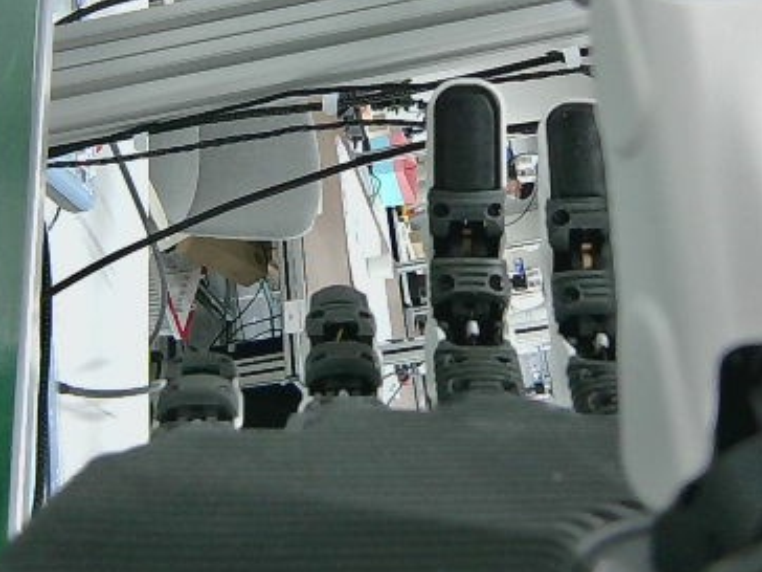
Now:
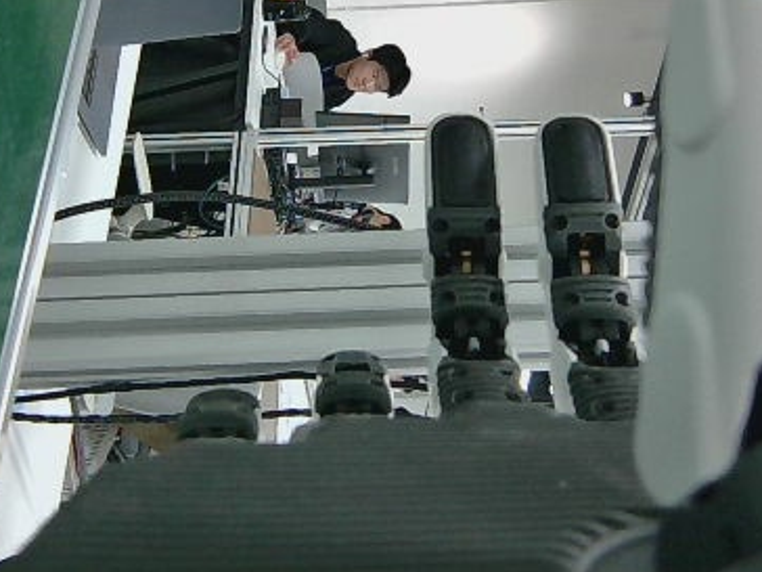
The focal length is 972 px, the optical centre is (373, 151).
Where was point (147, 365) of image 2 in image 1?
[170, 103]
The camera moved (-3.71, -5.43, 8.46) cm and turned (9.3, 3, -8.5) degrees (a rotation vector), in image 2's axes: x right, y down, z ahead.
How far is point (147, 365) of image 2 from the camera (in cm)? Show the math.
In image 1: (170, 103)
Lens distortion: small
Without the rotation = (170, 103) rotated by (-9.3, -3, 8.5) degrees = (113, 227)
Disparity in y = 227 − 365 = -138 px
Pixels from centre = 227 − 151 = 76 px
Depth = (focal length × move down − pixels from centre × move ahead) ÷ disparity = (972 × (-5.43) − 76 × 8.46) ÷ (-138) = (-5277.96 − 642.96) ÷ (-138) = -5920.92 ÷ (-138) = 42.9 cm
